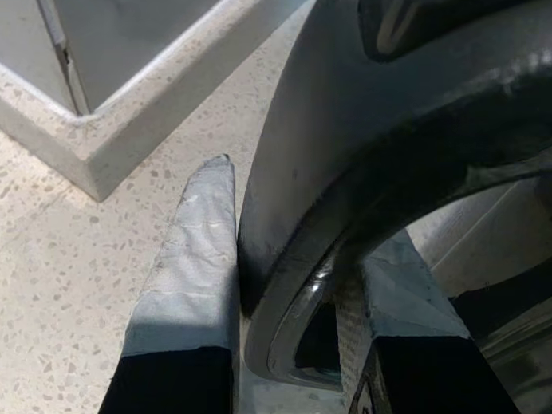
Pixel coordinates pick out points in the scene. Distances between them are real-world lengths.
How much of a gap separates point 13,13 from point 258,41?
0.169 metres

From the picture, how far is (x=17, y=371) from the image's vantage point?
8.89 inches

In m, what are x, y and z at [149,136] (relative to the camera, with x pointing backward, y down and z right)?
(-0.276, -0.038, -0.069)

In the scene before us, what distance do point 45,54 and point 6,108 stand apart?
5.9 cm

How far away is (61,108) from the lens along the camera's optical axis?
0.244 metres

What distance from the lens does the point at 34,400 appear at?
0.221 meters

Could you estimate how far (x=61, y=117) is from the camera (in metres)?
0.242

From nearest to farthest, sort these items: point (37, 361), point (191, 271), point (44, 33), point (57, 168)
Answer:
point (191, 271)
point (44, 33)
point (37, 361)
point (57, 168)

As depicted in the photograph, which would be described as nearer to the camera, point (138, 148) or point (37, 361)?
point (37, 361)

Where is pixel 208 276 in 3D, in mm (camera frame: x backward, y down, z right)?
(-94, 13, -12)

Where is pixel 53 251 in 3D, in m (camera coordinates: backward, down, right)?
(-0.255, 0.023, -0.113)

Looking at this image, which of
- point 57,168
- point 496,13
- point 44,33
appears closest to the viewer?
point 496,13

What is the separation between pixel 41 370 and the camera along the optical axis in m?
0.227

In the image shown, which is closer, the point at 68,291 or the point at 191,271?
the point at 191,271

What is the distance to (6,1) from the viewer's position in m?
0.193

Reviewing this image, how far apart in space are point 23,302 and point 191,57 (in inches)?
6.02

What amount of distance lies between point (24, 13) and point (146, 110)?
7.7cm

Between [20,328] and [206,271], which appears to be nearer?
[206,271]

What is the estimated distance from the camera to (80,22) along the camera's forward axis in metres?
0.202

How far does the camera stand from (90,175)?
24.9 centimetres

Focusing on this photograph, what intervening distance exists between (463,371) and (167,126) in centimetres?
23.9

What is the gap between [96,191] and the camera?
0.855 ft

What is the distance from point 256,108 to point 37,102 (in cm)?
12.9
